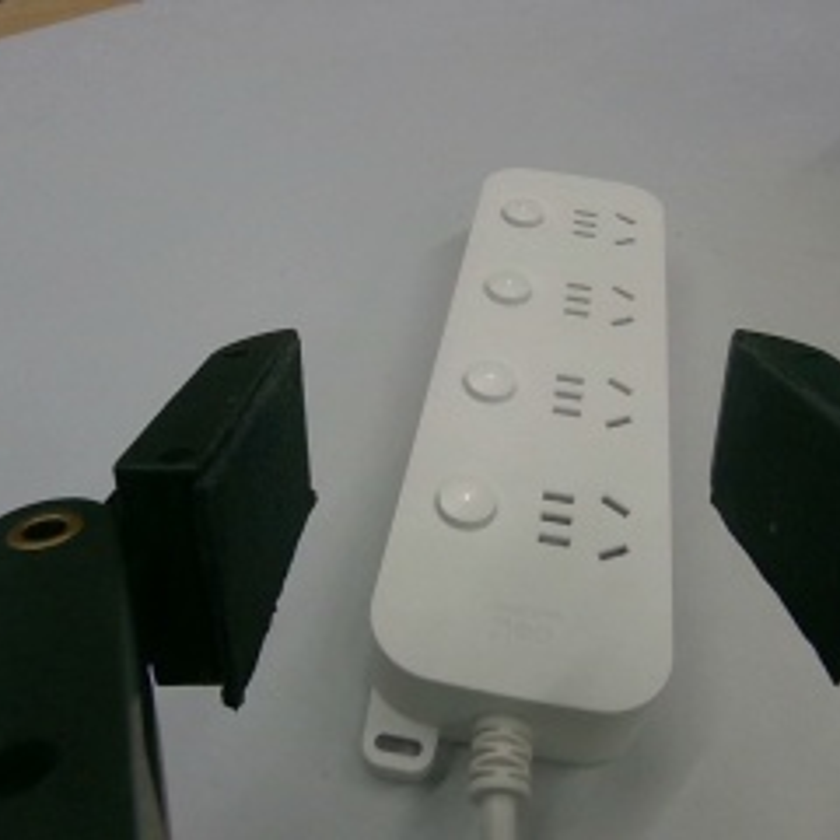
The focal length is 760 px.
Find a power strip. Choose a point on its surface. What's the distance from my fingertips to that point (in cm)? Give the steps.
Where the fingertips would meet: at (530, 433), depth ≈ 11.2 cm
Power strip: at (519, 610), depth ≈ 16.9 cm
Forward = object depth - fingertip depth = 16.9 - 11.2 = 5.7 cm
Right of the fingertips ≈ 0.3 cm
Down from the fingertips ≈ 4.0 cm
Distance = √(forward² + right² + down²) = √(5.7² + 0.3² + 4.0²) = 7.0 cm
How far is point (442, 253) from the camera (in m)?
0.303
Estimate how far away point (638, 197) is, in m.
0.283
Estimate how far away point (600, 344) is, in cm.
22.9
